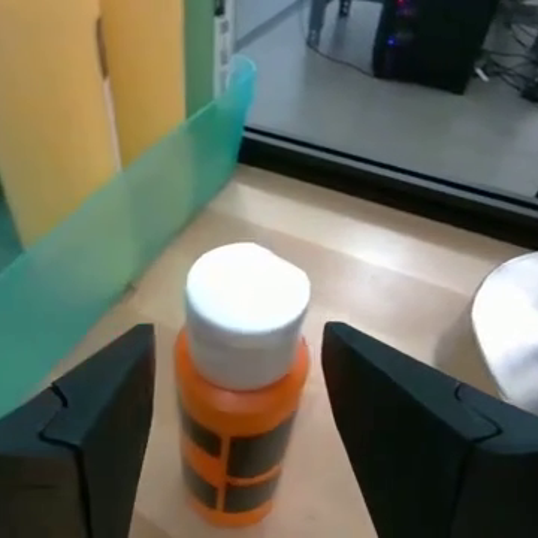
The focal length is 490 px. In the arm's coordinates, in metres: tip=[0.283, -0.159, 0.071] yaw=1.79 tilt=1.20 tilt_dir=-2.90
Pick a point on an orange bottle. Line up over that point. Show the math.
Orange bottle: at (241, 392)
Where the gripper would land: (250, 346)
Error right in the image ≈ -0.002 m
Error up in the image ≈ -0.006 m
Image right, in the arm's axes = (cos(yaw), sin(yaw)) = (cos(1.79), sin(1.79)) = (-0.217, 0.976)
Image up, in the arm's axes = (-sin(yaw), cos(yaw)) = (-0.976, -0.217)
Move = error right × image right + error up × image up = -0.002 × (-0.217, 0.976) + (-0.006) × (-0.976, -0.217) = (0.006, -0.001) m
Goal = tip + move = (0.283, -0.159) + (0.006, -0.001) = (0.289, -0.160) m
Length of the move = √(0.006² + (-0.001)²) = 0.006 m
Lined up before moving (within 0.02 m)? 0.006 < 0.02, so yes
